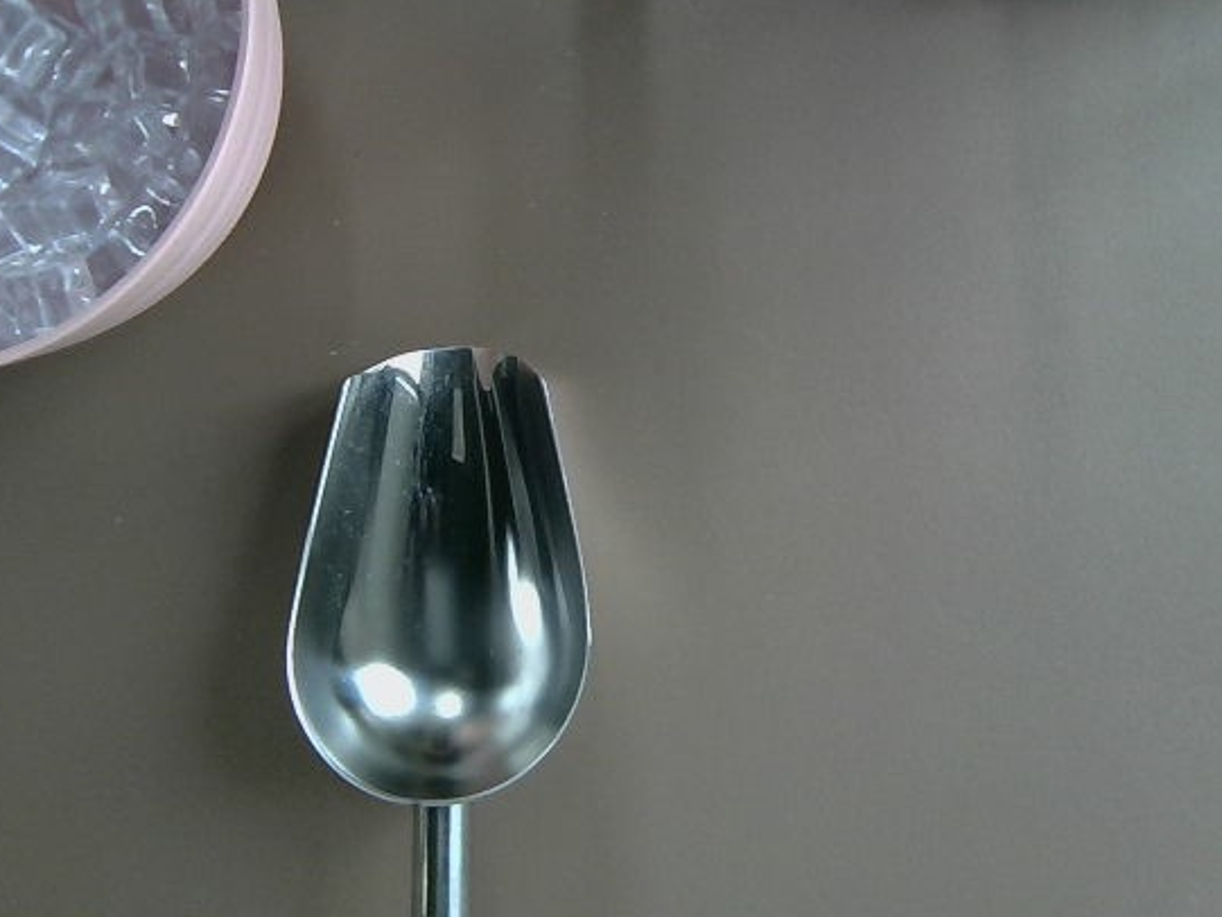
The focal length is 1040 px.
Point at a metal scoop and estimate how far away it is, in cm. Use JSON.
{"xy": [439, 622], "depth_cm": 34.8}
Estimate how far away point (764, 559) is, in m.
0.366
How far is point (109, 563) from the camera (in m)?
0.384
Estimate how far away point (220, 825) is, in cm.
37.7
